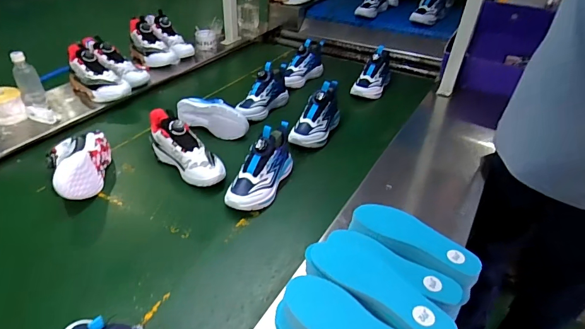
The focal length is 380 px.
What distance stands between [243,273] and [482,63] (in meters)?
0.990

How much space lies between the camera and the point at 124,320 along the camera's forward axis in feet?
1.938

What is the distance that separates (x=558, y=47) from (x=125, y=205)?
0.914 meters

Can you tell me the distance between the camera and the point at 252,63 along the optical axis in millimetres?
1581

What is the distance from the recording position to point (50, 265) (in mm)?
660

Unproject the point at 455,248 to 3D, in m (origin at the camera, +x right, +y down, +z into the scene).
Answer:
(0.261, 0.135, 0.622)

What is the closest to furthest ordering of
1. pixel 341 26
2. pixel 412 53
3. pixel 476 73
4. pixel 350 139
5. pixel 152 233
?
pixel 152 233 < pixel 350 139 < pixel 476 73 < pixel 412 53 < pixel 341 26

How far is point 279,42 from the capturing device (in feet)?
5.640

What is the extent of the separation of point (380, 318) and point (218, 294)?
293 millimetres

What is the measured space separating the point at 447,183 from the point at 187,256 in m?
0.982

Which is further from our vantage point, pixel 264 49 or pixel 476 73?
pixel 264 49

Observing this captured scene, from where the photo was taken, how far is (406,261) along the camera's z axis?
2.018 ft

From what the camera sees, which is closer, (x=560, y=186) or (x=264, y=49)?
(x=560, y=186)

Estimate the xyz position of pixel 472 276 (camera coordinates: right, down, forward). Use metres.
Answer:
(0.277, 0.173, 0.596)

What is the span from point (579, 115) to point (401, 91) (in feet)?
2.001

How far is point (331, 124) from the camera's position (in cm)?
104.3

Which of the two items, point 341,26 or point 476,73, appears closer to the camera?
point 476,73

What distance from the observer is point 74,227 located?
73.7 cm

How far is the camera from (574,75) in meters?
0.734

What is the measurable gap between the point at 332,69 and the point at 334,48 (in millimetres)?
120

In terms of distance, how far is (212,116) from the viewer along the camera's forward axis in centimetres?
98.3

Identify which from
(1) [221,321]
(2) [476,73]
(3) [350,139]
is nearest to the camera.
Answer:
(1) [221,321]

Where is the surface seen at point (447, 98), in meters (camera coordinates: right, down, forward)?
(0.467, -0.200, 1.187)
